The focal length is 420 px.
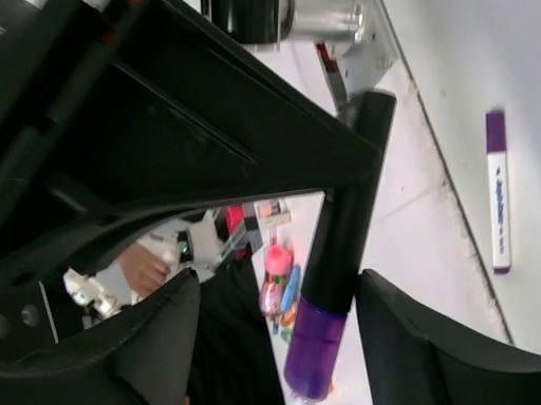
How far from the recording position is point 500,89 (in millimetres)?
295

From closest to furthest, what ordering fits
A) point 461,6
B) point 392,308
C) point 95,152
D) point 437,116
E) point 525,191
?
point 392,308 → point 95,152 → point 525,191 → point 461,6 → point 437,116

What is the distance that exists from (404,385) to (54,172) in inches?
4.24

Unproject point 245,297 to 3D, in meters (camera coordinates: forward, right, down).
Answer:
(1.009, -0.060, 0.233)

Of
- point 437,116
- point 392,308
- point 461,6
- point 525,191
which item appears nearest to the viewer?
point 392,308

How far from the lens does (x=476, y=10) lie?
30.6 cm

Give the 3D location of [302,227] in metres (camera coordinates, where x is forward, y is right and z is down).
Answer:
(0.647, 0.050, 0.039)

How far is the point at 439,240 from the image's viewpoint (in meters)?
0.37

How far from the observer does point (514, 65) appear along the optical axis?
0.28 metres

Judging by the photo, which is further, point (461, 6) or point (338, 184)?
point (461, 6)

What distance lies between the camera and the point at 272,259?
0.69m

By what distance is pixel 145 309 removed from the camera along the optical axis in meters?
0.10

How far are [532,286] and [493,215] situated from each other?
0.186 feet

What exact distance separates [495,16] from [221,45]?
26.0 cm

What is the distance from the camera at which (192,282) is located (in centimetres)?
13.1

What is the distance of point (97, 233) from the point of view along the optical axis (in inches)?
5.07

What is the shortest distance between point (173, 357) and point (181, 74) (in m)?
0.08

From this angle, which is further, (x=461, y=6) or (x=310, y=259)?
(x=461, y=6)

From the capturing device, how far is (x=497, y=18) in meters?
0.29

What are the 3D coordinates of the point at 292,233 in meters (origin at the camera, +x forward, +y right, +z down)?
(0.688, 0.036, 0.052)

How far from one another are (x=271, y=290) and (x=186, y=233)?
0.44 meters

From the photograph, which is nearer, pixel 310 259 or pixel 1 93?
pixel 1 93

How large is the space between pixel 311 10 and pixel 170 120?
13.26 inches
